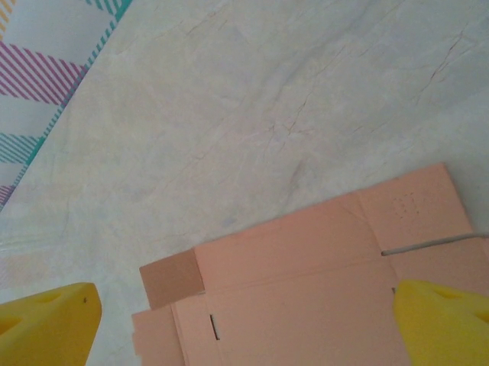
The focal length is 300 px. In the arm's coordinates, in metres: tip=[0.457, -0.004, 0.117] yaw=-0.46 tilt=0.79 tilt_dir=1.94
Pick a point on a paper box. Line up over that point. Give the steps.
Paper box: at (306, 274)
Spot straight below the gripper: (351, 248)
Gap right in the image ≈ -0.030 m
Gap up in the image ≈ -0.019 m
Image right, in the arm's axes = (cos(yaw), sin(yaw)) = (cos(-0.46), sin(-0.46)) = (0.896, -0.444)
Image up, in the arm's axes = (-sin(yaw), cos(yaw)) = (0.444, 0.896)
Move = gap right · image right + gap up · image up = -0.030 · (0.896, -0.444) + (-0.019) · (0.444, 0.896) = (-0.035, -0.004) m
New position = tip + move = (0.457, -0.004) + (-0.035, -0.004) = (0.422, -0.008) m
Length of the move = √((-0.035)² + (-0.004)²) = 0.035 m
Lined up before the move (within 0.02 m)? 0.035 ≥ 0.02, so no
